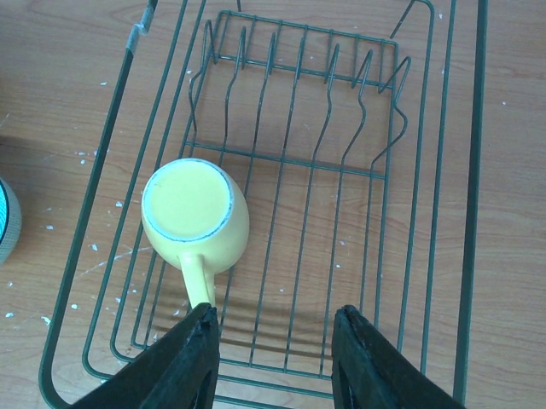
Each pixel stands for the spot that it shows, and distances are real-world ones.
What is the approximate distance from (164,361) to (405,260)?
0.311 metres

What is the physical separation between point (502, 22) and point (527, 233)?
25.9 centimetres

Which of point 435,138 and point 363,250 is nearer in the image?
point 363,250

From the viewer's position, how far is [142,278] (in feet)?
1.029

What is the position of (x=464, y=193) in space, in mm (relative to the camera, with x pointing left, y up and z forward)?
(-203, 10, 351)

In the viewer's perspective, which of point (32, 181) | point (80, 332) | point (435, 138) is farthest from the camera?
point (435, 138)

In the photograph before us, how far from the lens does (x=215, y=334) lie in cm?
9.1

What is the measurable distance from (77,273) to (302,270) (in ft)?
0.698

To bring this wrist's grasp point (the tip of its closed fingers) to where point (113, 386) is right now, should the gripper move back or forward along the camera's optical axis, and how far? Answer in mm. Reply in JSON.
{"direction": "back", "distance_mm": 42}

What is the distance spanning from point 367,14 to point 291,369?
39.9 centimetres

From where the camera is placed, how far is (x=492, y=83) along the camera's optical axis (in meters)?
0.383

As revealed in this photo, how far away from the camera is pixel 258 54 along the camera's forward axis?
37.4cm

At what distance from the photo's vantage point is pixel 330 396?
0.295 metres

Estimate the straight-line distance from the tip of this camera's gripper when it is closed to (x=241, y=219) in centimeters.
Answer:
14.1

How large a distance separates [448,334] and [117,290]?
316 millimetres

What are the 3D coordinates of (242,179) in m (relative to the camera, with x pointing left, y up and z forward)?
(0.031, 0.024, 0.341)

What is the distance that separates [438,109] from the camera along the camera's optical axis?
0.371m

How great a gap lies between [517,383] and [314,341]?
194 mm

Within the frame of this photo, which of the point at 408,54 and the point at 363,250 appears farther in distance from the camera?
the point at 408,54

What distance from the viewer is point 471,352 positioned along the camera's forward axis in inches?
12.36

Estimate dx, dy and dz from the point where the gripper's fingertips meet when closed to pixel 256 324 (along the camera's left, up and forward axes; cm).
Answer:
(1.6, -7.8, 20.8)

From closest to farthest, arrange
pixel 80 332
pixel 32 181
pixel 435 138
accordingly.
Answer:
pixel 80 332, pixel 32 181, pixel 435 138

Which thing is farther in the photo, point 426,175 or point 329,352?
point 426,175

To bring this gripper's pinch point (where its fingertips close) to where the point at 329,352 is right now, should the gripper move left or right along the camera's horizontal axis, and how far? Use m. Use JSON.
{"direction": "right", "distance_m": 0.051}

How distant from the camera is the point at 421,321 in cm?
31.8

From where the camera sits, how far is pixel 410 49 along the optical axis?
0.386 m

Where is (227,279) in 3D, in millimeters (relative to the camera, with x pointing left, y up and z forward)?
(43, -73, 317)
